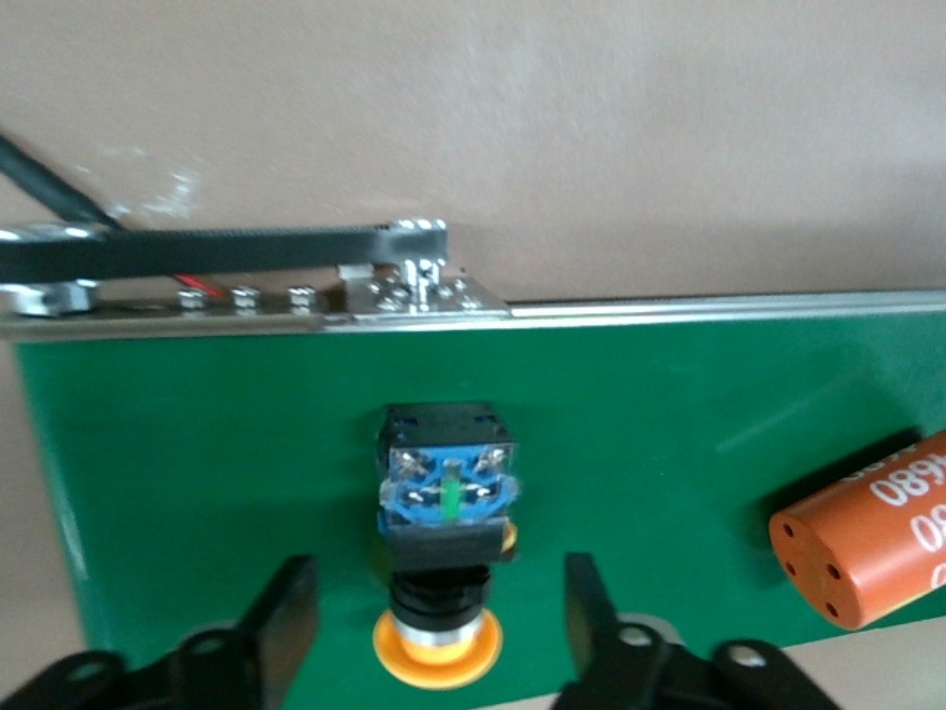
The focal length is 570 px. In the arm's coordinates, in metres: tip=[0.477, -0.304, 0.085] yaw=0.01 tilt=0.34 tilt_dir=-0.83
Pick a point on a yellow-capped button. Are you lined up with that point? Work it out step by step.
Yellow-capped button: pixel (444, 503)
Going straight down, the gripper lands at: (440, 574)
Error right in the picture ~ 0.001 m
Error up in the picture ~ 0.025 m
Picture right, in the arm's axes = (cos(yaw), sin(yaw)) = (cos(0.01), sin(0.01)) = (1.000, 0.010)
Picture up, in the arm's axes = (-sin(yaw), cos(yaw)) = (-0.010, 1.000)
Move = error right * picture right + error up * picture up = 0.001 * (1.000, 0.010) + 0.025 * (-0.010, 1.000) = (0.001, 0.025) m
Target = tip + move = (0.477, -0.304) + (0.001, 0.025) = (0.478, -0.279) m
Length of the move = sqrt(0.001**2 + 0.025**2) = 0.025 m
Lined up (within 0.02 m)? 0.025 >= 0.02, so no
